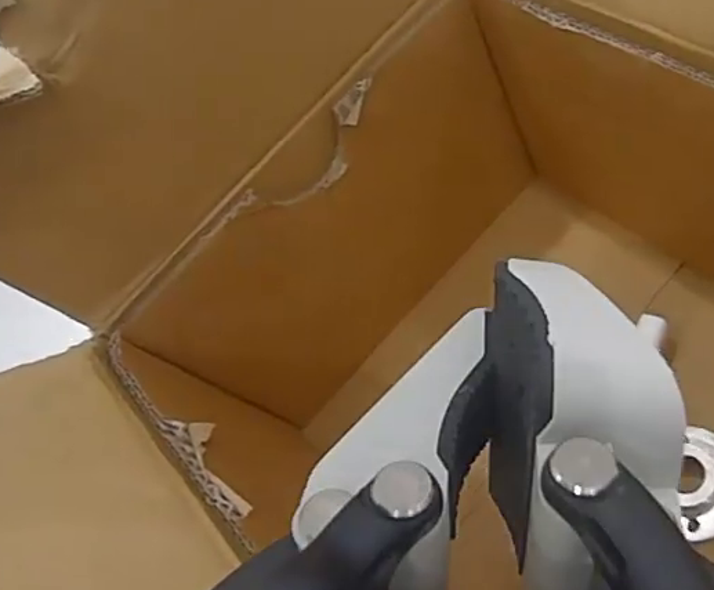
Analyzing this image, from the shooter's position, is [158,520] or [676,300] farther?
[676,300]

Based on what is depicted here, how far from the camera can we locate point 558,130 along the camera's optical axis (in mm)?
343

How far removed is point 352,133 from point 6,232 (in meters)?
0.14

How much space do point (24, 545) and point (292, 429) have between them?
18.2 cm

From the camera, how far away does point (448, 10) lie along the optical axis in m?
0.31

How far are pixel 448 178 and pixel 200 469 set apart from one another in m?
0.20

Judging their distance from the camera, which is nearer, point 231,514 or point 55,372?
point 231,514

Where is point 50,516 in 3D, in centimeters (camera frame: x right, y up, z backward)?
(-9.9, -7.2, -23.3)

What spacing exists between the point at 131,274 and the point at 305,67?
0.11 m

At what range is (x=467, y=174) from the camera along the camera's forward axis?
1.249ft

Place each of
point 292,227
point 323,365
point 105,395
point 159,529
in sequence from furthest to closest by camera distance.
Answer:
1. point 323,365
2. point 292,227
3. point 105,395
4. point 159,529

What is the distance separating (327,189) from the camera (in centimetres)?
32.8

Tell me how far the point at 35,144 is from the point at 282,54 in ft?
0.31

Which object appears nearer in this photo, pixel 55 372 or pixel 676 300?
pixel 55 372

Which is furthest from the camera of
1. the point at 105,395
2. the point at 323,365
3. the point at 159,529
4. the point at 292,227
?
the point at 323,365

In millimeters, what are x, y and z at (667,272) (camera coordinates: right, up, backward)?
(173, 12, -356)

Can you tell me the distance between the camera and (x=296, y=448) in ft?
1.21

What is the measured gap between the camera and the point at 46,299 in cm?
28.1

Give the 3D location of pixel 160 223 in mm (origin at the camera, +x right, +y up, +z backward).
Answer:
(-79, 28, -290)

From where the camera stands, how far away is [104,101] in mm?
253

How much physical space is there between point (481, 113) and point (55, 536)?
0.884ft

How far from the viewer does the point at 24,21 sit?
0.751 ft

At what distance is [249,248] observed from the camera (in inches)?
12.58
